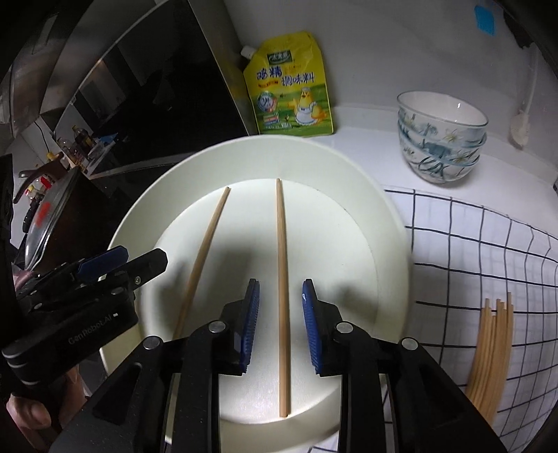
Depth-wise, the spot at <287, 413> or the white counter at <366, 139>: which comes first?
the spot at <287, 413>

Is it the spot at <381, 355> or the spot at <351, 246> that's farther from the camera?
the spot at <351, 246>

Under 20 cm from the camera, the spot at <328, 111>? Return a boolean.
false

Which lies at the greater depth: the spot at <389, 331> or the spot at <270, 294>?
the spot at <270, 294>

